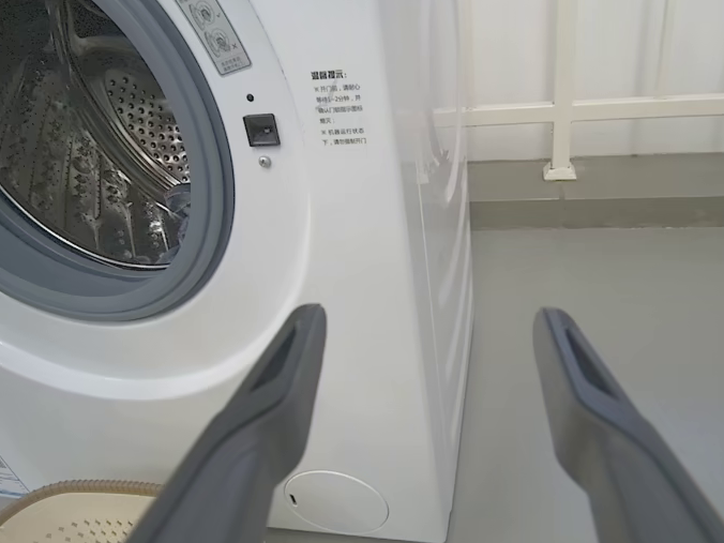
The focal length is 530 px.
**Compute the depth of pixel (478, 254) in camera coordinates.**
Roughly 99.1 cm.

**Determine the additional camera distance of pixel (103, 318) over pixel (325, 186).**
It's 14.2 cm farther away.

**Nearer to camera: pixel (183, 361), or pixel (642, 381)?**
Going with pixel (183, 361).

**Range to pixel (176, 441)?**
Approximately 51.6 cm.

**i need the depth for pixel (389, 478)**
47.7 cm.

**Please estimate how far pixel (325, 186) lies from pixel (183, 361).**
Looks like 23.4 cm.

